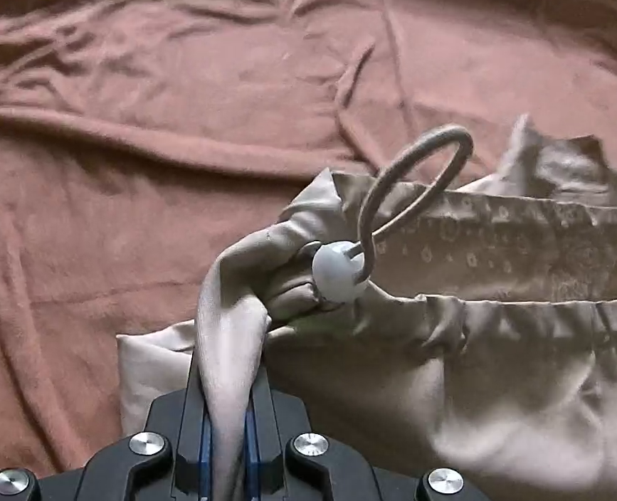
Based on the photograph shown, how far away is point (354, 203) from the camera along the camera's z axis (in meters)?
0.149

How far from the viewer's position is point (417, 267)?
0.160 metres

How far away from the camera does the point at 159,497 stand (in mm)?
64

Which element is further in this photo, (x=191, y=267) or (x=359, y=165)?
(x=359, y=165)

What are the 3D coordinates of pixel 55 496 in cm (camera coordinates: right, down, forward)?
(-4.2, 4.4, 5.8)

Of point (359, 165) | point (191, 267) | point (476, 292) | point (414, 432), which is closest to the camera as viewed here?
point (414, 432)

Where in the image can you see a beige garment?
(541,391)

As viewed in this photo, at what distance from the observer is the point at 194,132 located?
28.5 centimetres

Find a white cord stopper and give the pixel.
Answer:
[338, 274]

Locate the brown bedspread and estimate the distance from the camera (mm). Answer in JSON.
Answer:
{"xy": [7, 178], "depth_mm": 235}

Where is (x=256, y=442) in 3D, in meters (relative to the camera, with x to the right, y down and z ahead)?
(-0.009, 0.037, 0.078)

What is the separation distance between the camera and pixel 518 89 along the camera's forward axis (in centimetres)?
40.0

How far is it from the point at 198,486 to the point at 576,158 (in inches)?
15.14

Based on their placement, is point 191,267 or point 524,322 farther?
point 191,267

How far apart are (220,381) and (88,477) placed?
3.8 cm

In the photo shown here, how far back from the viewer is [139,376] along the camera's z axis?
17.4cm

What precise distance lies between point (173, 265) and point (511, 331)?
0.168 metres

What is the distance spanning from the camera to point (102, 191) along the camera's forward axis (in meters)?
0.243

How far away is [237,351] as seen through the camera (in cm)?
10.1

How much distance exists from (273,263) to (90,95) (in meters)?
0.255
